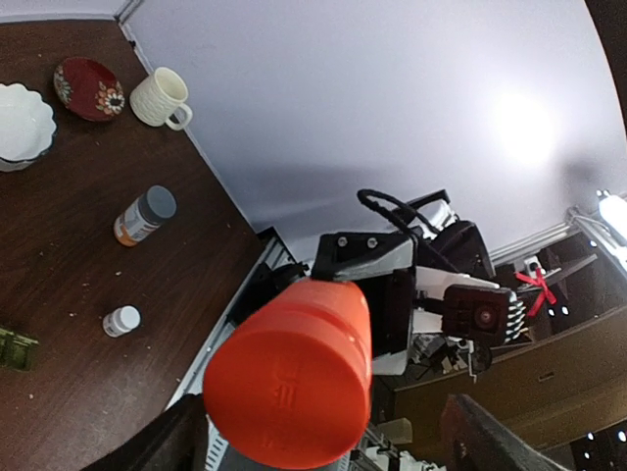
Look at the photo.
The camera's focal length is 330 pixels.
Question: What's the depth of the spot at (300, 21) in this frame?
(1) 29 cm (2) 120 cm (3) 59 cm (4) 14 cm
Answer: (3)

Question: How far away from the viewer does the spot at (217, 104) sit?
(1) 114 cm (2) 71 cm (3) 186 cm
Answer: (2)

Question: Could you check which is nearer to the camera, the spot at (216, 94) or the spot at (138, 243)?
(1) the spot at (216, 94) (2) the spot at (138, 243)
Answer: (2)

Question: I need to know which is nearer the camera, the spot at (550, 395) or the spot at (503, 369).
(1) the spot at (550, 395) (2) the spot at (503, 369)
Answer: (1)

